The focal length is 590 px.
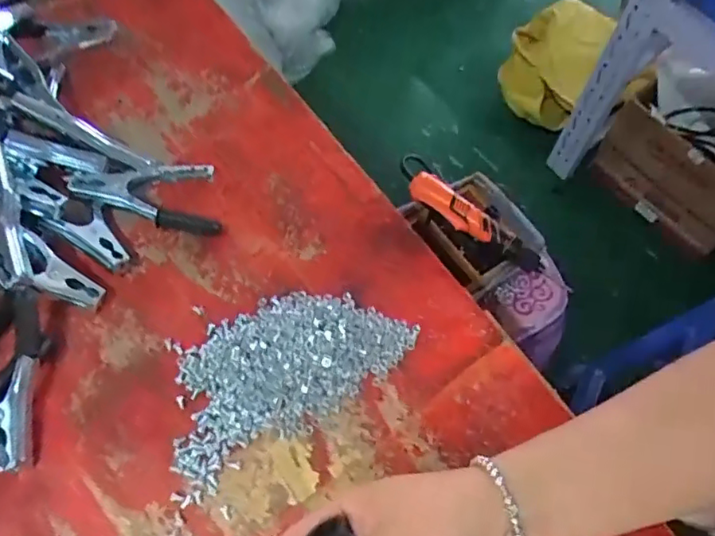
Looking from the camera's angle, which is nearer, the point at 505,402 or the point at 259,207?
the point at 505,402

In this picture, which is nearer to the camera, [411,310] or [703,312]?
[411,310]

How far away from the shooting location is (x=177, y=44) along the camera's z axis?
78.3 cm

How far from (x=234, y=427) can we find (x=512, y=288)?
1.915ft

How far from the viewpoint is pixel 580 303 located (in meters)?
1.528

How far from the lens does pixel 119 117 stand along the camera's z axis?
0.659 meters

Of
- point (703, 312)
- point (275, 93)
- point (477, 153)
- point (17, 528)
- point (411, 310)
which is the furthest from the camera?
point (477, 153)

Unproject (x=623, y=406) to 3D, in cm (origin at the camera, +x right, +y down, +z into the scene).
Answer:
(14.5, 7.6, 32.1)

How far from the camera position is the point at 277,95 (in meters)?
0.688

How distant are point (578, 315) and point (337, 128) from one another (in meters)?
0.865

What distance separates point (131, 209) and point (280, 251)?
0.501 ft

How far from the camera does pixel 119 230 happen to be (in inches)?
23.02

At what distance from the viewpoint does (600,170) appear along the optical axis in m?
1.617

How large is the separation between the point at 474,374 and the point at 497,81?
1515 millimetres

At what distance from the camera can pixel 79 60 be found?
0.700 m

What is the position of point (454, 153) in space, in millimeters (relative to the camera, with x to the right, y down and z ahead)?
(292, -345, 1782)

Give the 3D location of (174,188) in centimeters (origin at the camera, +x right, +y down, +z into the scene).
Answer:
(-19.5, -8.4, 62.9)

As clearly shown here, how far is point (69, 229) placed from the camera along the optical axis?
1.811ft

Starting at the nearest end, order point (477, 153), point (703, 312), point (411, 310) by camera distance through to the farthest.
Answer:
point (411, 310), point (703, 312), point (477, 153)

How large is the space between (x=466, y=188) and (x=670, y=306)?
85.9 centimetres

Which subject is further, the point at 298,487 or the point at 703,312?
the point at 703,312

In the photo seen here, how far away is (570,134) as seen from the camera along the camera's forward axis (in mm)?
1575

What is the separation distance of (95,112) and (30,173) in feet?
0.469
